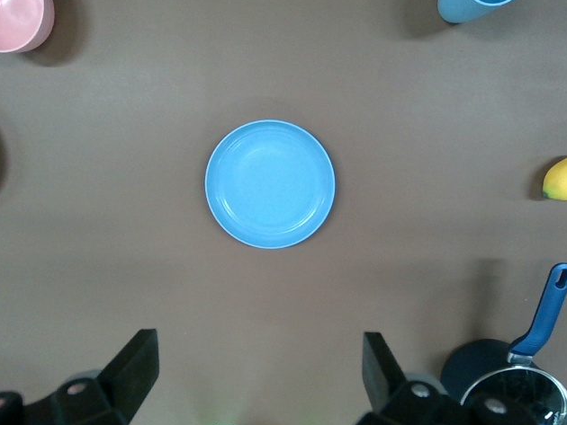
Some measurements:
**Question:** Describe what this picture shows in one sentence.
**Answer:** A blue plate lies on a plain grey surface, with a pink dish, a blue cup, a yellow lemon-like item and a blue-handled pan partly in view around the edges, and two black gripper fingers at the bottom.

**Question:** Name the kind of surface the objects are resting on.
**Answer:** A plain, smooth grey surface.

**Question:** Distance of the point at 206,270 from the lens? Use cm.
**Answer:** 59.1

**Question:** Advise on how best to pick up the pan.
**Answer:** Grip it by its handle.

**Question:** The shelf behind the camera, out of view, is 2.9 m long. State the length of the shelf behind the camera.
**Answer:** 2.9 m

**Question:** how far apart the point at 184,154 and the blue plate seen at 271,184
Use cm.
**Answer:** 14.4

